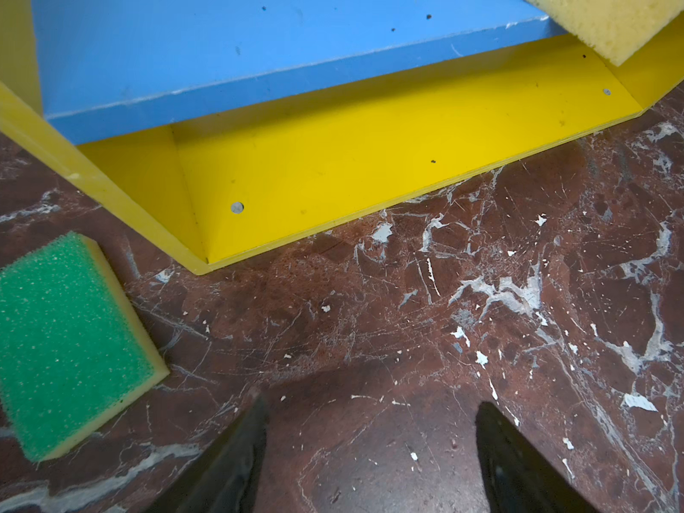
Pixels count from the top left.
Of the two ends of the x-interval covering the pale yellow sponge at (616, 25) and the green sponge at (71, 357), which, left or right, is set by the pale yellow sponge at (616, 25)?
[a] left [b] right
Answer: b
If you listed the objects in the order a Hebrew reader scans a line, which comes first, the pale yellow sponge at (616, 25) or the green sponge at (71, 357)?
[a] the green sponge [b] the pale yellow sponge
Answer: b
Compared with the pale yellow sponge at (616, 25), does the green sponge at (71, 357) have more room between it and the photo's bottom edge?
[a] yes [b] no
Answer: b
